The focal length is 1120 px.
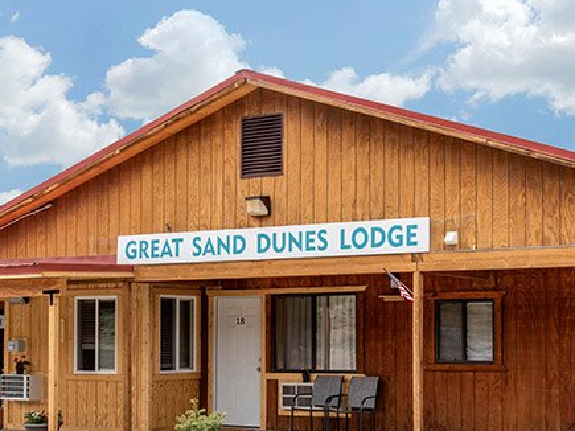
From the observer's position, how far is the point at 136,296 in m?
13.5

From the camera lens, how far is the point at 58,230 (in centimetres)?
1375

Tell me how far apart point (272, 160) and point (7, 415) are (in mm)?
5367

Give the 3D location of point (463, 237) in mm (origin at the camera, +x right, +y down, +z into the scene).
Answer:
(1706, 212, 10856)

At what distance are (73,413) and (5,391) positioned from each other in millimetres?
975

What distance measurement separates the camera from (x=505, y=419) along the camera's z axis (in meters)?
12.3

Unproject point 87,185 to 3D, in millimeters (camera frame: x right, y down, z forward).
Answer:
(-2382, -357, 13548)

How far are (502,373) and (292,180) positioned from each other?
10.4 ft

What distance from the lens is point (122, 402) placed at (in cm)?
1340

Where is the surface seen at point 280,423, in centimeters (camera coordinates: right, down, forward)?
(-8, 255, 1383)

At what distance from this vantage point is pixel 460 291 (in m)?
12.7

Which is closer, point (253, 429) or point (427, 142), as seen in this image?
point (427, 142)

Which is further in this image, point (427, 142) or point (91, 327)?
point (91, 327)

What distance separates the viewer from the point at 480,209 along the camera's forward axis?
1079 centimetres

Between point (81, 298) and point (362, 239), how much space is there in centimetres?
438

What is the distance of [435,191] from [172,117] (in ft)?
10.4

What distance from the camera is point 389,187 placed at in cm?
1131

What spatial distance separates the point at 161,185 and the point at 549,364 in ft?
15.6

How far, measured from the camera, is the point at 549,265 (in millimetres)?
10438

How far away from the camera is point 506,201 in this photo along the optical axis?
1065 centimetres

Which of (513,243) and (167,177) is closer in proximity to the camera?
(513,243)
